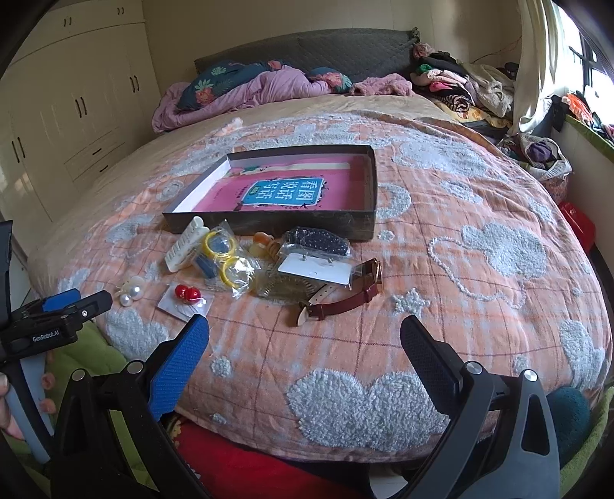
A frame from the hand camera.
- Which of these is closer to the viewer: the point at x=361, y=167 or the red earring card? Answer in a sentence. Answer absent if you can't see it.
- Of the point at x=361, y=167 and the red earring card, nearest the camera position is the red earring card.
- i need the depth for the point at x=394, y=394
Answer in a sentence.
- From the lens, the point at x=394, y=394 is about 15.5 centimetres away.
- is the point at x=330, y=233 more distant from the lens than the point at x=335, y=397
- Yes
- depth from camera for the maroon-strap watch
Answer in a sentence. Answer absent if you can't see it.
- Along the camera's viewing axis, the maroon-strap watch is 20.9 centimetres out.
- the depth at the dark dotted pouch? Answer in a sentence. Answer absent if you can't see it.
- From the viewpoint of this photo, the dark dotted pouch is 25.0 centimetres away.
